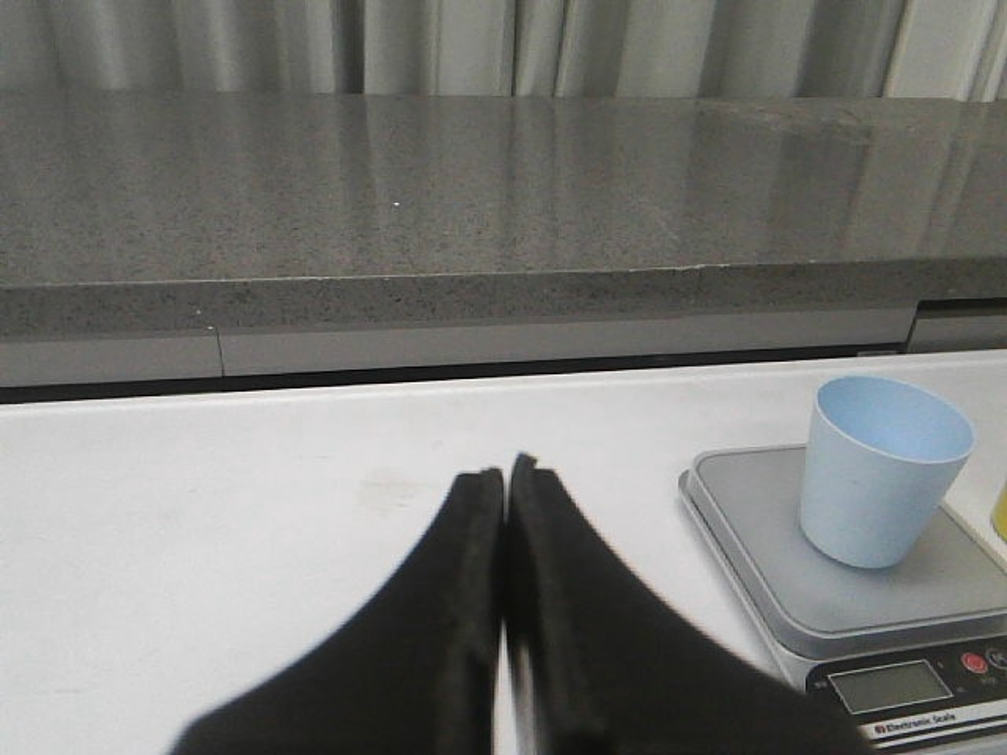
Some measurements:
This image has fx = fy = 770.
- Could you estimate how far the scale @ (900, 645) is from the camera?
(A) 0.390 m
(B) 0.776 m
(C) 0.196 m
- (A)
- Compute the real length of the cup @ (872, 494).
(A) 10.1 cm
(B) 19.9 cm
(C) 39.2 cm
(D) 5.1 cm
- (A)
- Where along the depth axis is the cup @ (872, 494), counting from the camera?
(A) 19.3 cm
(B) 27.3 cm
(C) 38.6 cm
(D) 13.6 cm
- (C)
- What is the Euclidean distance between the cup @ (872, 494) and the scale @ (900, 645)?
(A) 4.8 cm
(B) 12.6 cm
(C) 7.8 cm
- (C)
